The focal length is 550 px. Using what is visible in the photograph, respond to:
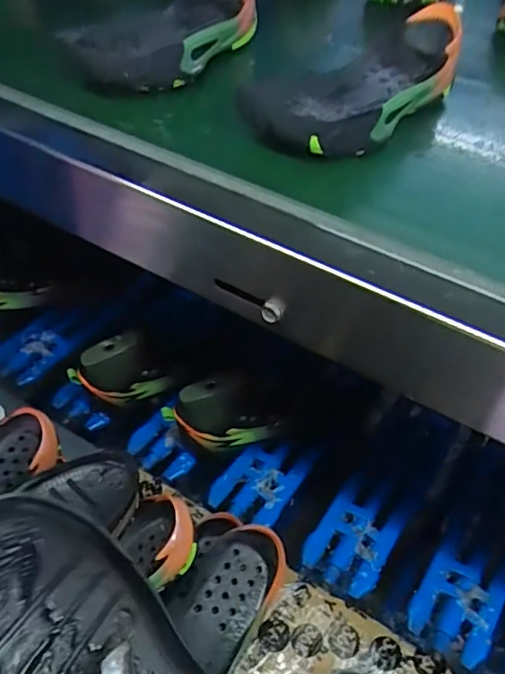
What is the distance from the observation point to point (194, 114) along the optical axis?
501 mm

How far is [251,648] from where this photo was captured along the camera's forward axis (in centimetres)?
53.1

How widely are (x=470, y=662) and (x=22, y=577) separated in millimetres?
525

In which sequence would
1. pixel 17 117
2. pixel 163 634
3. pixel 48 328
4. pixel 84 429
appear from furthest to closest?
1. pixel 48 328
2. pixel 84 429
3. pixel 17 117
4. pixel 163 634

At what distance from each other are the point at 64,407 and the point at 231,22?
52.8 cm

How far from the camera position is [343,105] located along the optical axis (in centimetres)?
49.8

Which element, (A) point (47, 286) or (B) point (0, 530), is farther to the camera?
(A) point (47, 286)

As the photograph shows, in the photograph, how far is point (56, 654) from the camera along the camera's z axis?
0.841 feet

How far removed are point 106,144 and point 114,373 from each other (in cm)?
32.6

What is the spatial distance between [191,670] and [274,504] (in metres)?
0.410

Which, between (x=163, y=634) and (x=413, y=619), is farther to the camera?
(x=413, y=619)

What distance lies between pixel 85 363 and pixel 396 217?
1.435 feet

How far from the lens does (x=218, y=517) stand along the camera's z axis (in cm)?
58.8

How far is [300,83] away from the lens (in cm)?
48.2

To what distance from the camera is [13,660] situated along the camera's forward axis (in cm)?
24.4

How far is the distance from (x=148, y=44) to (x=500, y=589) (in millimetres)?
684

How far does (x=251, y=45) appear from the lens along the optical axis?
0.625 m

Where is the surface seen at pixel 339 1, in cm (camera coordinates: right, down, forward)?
(10.7, -40.7, 74.5)

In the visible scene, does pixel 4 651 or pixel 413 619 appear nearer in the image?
pixel 4 651

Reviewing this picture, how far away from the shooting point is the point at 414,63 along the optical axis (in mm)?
533

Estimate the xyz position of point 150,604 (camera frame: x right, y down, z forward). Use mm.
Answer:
(-57, 148, 285)

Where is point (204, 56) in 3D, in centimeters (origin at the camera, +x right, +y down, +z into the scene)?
(-4.5, -25.6, 55.5)

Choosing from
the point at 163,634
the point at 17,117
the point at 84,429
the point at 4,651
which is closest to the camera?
the point at 4,651
